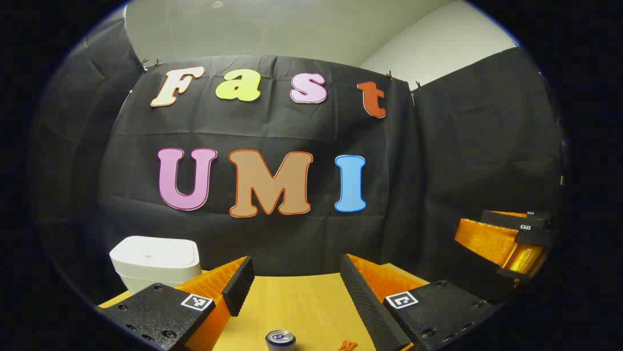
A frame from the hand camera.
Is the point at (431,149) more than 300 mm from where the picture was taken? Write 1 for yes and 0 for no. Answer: 1
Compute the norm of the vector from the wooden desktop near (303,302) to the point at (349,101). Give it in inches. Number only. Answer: 38.7
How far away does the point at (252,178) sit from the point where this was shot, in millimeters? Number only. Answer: 665
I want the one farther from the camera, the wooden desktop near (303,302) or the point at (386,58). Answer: point at (386,58)
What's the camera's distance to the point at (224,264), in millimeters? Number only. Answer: 623
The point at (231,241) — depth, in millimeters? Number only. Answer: 639
